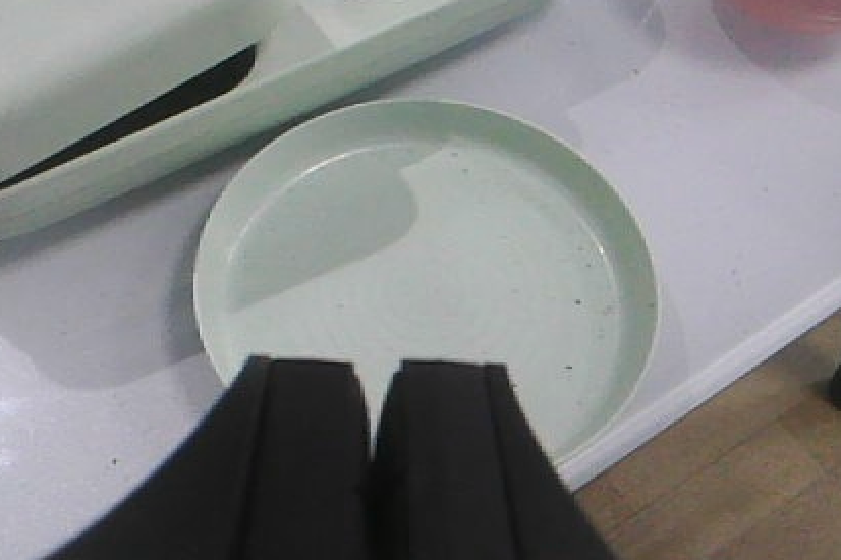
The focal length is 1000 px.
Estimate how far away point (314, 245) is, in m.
0.425
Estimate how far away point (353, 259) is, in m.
0.422
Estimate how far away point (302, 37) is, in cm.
42.4
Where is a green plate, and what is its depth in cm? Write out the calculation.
Position in the image: (398, 231)
Edge pixels: (211, 211), (657, 317)
Size in the image = √((657 - 211)² + (317 - 211)²) = 458 px
Real size ≈ 18.7 cm
Depth = focal length × real size / size in the image = 1000 × 18.7 / 458 = 40.8 cm
